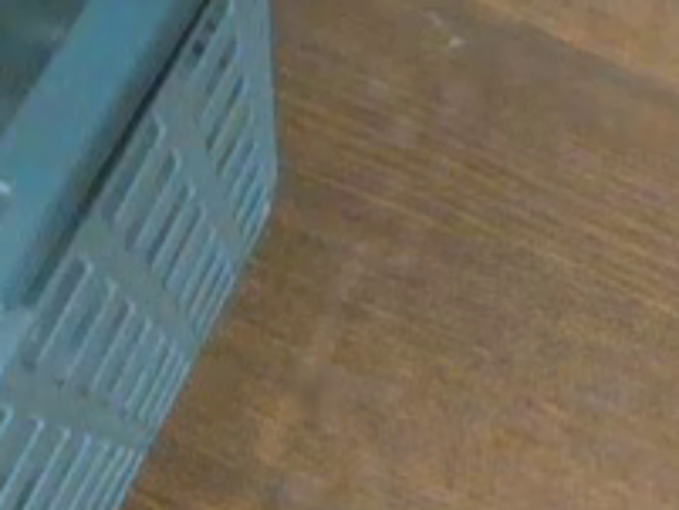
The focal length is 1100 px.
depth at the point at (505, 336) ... 0.465 m
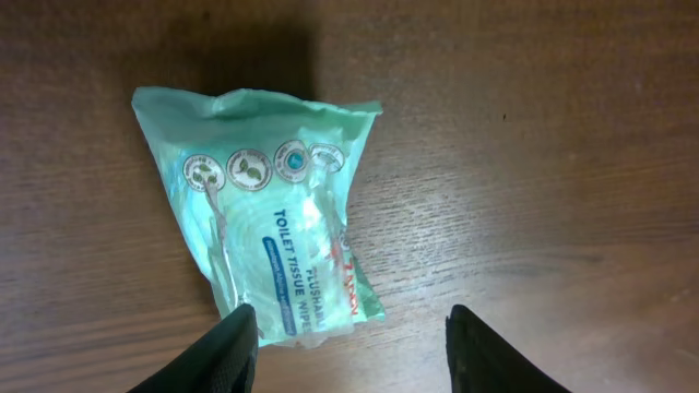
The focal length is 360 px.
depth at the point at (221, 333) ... 0.076 m
